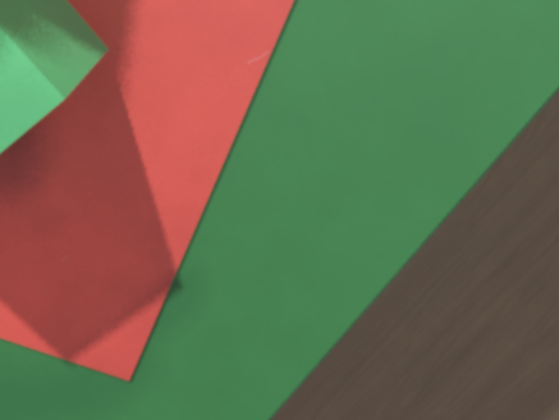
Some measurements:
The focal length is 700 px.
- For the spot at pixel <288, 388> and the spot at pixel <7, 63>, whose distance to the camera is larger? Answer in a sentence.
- For the spot at pixel <288, 388> versus the spot at pixel <7, 63>, the deeper object is the spot at pixel <288, 388>.
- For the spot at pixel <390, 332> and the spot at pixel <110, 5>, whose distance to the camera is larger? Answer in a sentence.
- For the spot at pixel <390, 332> versus the spot at pixel <110, 5>, the deeper object is the spot at pixel <390, 332>.
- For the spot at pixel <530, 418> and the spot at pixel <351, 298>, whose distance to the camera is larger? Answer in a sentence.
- For the spot at pixel <530, 418> versus the spot at pixel <351, 298>, the deeper object is the spot at pixel <530, 418>.
